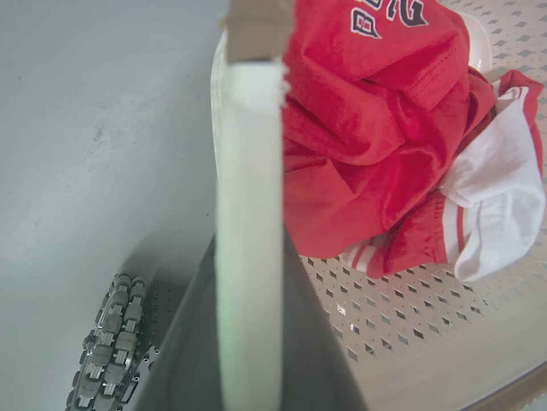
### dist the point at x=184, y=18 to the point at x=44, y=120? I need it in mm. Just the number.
234

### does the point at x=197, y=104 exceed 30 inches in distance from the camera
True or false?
False.

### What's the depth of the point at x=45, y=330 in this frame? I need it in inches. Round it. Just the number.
18

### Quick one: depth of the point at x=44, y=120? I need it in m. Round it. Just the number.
0.35

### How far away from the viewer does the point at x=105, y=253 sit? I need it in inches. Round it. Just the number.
17

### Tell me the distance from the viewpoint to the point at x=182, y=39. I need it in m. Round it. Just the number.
0.37

